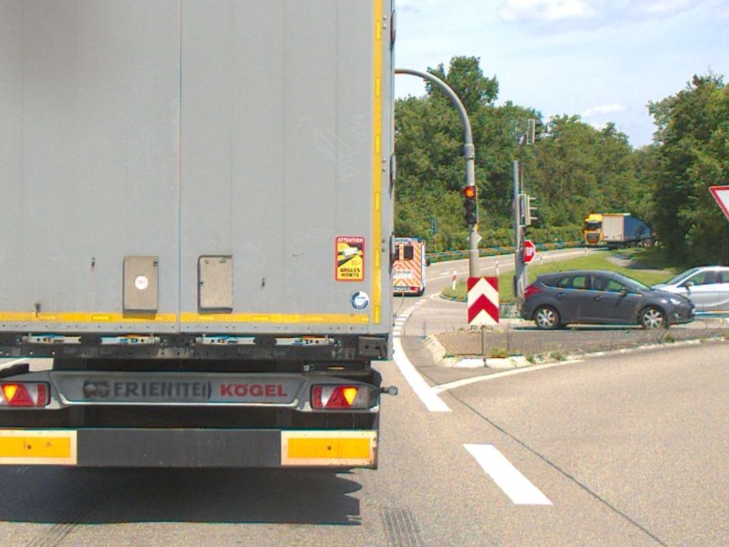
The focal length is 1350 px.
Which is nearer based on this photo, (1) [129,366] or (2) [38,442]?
(2) [38,442]

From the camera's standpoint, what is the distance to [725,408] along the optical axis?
51.0ft

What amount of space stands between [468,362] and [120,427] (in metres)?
13.2

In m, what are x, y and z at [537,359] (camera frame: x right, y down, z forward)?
(2.82, 1.34, 22.43)

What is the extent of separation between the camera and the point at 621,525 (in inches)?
329

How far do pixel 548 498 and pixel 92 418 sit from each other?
10.1 feet

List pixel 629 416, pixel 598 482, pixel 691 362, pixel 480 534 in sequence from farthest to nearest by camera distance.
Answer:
pixel 691 362, pixel 629 416, pixel 598 482, pixel 480 534

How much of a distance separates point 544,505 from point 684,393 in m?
8.69

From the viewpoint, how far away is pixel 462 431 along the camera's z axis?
13181 mm

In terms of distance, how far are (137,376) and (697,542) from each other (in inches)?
169

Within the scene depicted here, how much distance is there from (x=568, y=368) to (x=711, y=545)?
13543 mm

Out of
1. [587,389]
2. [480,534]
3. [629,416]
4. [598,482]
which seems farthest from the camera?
[587,389]

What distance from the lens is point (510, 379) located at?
19140mm

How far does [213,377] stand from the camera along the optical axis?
1223cm

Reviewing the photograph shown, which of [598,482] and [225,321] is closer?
[225,321]

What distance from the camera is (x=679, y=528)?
8.22 m

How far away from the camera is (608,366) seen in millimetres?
21823

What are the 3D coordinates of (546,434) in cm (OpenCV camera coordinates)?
(174, 146, 1307)

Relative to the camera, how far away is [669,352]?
80.0 feet

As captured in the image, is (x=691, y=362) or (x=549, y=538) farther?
(x=691, y=362)

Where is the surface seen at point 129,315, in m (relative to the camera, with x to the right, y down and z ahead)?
(-1.39, 0.24, 7.92)

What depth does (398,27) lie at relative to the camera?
314 inches

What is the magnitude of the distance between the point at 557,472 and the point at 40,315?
4353 millimetres
